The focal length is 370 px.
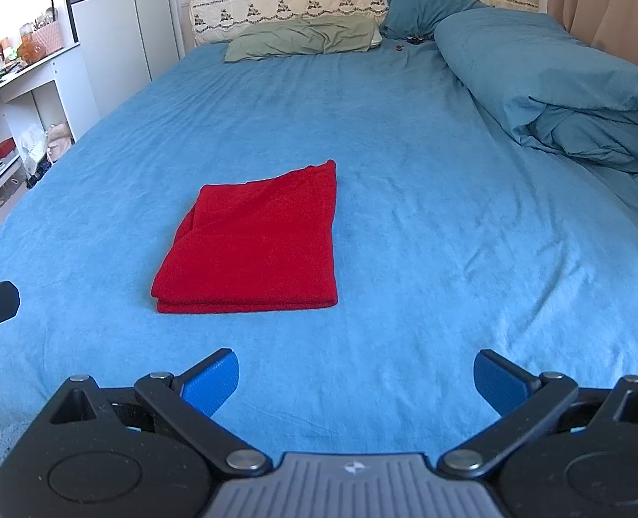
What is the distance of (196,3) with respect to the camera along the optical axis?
4.980 ft

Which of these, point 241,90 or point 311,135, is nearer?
point 311,135

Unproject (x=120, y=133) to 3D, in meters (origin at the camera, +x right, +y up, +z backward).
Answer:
(-0.613, 0.386, -0.963)

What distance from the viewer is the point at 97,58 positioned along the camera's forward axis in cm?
113.5

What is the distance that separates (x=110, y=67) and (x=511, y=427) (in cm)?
173.0

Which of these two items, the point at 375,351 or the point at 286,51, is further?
the point at 286,51

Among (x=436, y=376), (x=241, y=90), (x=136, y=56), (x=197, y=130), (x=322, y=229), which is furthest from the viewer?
(x=136, y=56)

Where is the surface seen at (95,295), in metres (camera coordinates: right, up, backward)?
(-0.342, -0.051, -0.485)

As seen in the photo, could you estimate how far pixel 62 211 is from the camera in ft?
2.231

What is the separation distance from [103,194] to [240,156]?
1.060 ft

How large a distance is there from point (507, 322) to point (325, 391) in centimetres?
22.6

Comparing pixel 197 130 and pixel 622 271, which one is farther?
pixel 197 130

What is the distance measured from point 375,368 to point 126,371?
293 mm

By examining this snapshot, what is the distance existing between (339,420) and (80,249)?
0.552 meters

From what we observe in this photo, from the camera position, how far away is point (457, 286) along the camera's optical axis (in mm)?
439

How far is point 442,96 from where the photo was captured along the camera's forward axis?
0.946 meters

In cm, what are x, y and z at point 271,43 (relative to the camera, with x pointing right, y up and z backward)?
(-22.2, 91.1, -136.6)

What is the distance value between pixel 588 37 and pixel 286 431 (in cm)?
140.0

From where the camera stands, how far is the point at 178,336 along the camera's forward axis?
421mm

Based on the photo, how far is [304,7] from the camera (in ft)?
4.918

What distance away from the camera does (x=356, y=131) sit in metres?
0.805

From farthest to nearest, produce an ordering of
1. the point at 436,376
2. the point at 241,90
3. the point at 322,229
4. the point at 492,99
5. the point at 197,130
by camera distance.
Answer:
1. the point at 241,90
2. the point at 197,130
3. the point at 492,99
4. the point at 322,229
5. the point at 436,376

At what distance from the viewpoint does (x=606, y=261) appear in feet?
1.432
